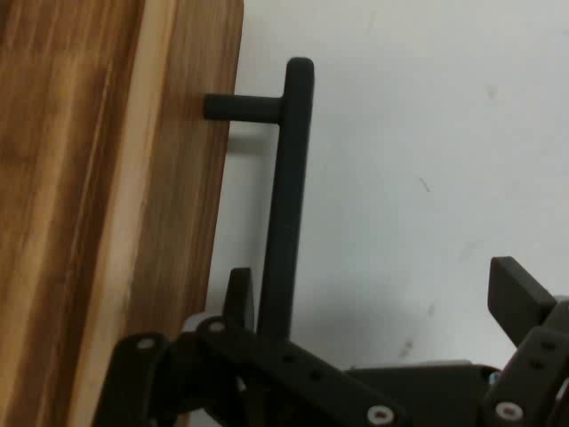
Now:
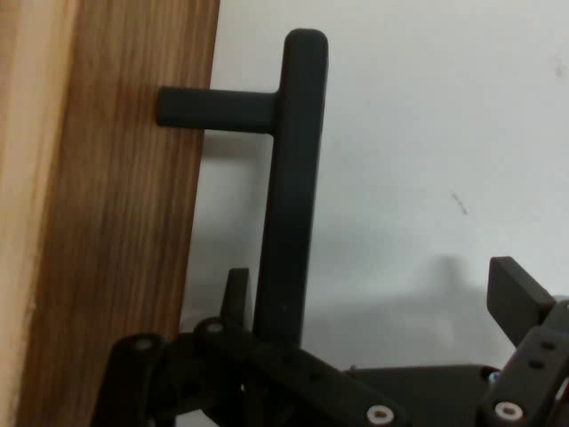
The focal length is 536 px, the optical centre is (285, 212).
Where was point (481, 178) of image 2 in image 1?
[439, 166]
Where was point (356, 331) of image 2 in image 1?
[352, 272]
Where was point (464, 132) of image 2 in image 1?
[427, 135]
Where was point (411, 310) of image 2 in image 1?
[390, 257]
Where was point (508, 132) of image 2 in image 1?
[457, 135]
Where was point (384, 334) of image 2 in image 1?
[371, 273]
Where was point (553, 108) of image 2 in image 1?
[487, 119]
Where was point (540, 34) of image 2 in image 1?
[479, 69]
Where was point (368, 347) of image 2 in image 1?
[360, 283]
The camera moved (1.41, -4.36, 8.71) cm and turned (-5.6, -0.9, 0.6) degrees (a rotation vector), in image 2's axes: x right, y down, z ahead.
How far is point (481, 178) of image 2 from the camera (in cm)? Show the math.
Match in image 1: (439, 166)
Lens distortion: small
Corrected for the turn = (439, 166) rotated by (5.6, 0.9, -0.6) degrees = (450, 111)
Parallax in y = 111 - 178 = -67 px
Pixels from centre = 111 - 212 = -101 px
Depth = (focal length × move down - pixels from centre × move ahead) / parallax = (536 × (-4.36) - (-101) × 8.71) / (-67) = (-2336.96 - (-879.71)) / (-67) = -1457.25 / (-67) = 21.8 cm
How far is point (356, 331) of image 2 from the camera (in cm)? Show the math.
Match in image 1: (352, 272)
Lens distortion: small
Corrected for the turn = (352, 272) rotated by (5.6, 0.9, -0.6) degrees = (360, 219)
Parallax in y = 219 - 331 = -112 px
Pixels from centre = 219 - 212 = 7 px
Depth = (focal length × move down - pixels from centre × move ahead) / parallax = (536 × (-4.36) - 7 × 8.71) / (-112) = (-2336.96 - 60.97) / (-112) = -2397.93 / (-112) = 21.4 cm
